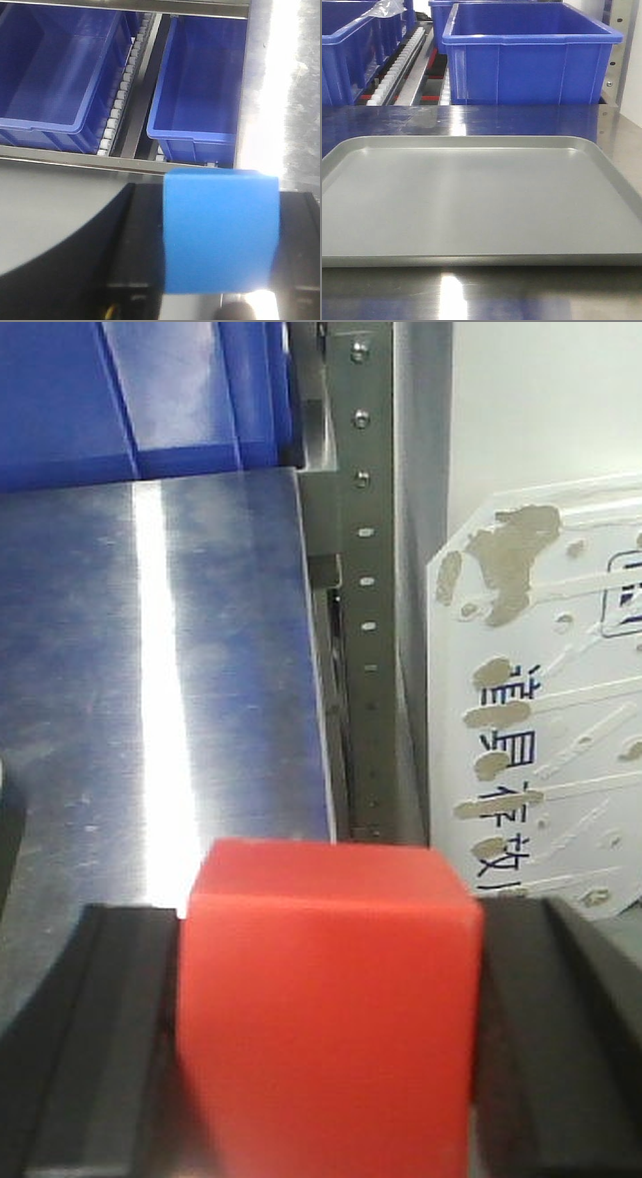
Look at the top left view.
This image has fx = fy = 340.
In this picture, how far from the camera is the blue block located at (222, 231) (inches)? A rough figure will do. Leave out the unit.
Answer:
4
Can the hand, opened 0.8 in, get around the blue block located at (222, 231)? Return a boolean.
Answer:
False
